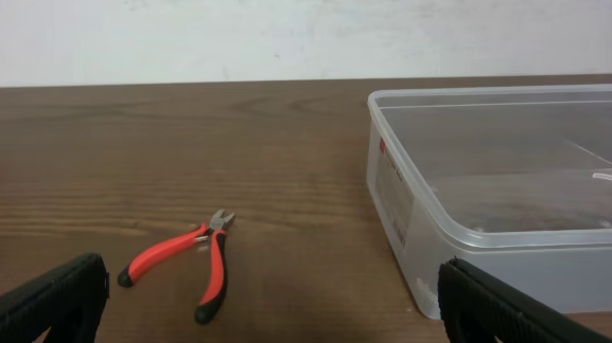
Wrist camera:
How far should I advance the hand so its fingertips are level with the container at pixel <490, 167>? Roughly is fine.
0.26 metres.

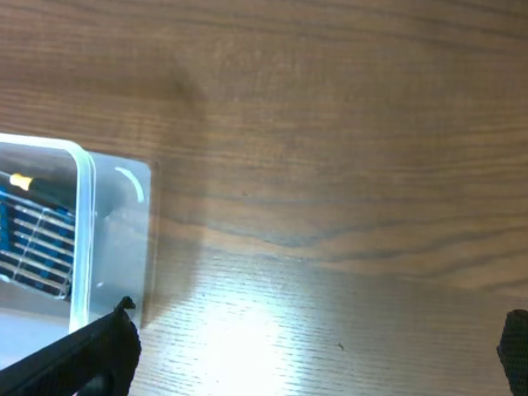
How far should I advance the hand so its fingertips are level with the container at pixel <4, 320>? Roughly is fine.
0.22 metres.

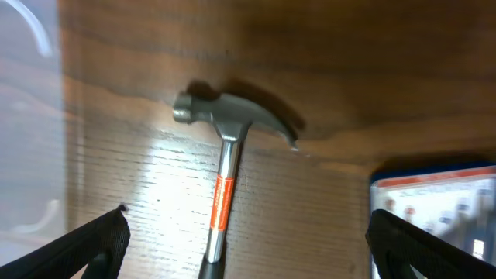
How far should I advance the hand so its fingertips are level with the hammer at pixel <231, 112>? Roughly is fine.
0.05 metres.

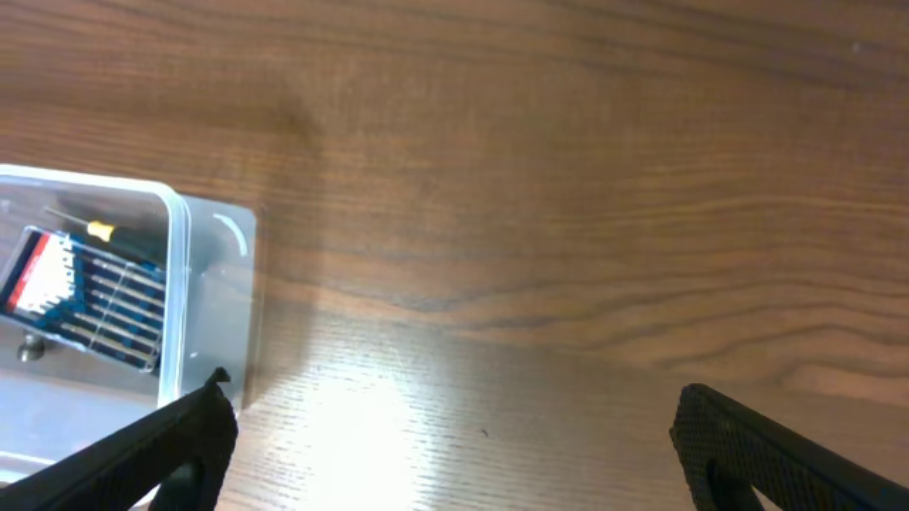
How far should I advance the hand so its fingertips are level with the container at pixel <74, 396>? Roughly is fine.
0.22 metres.

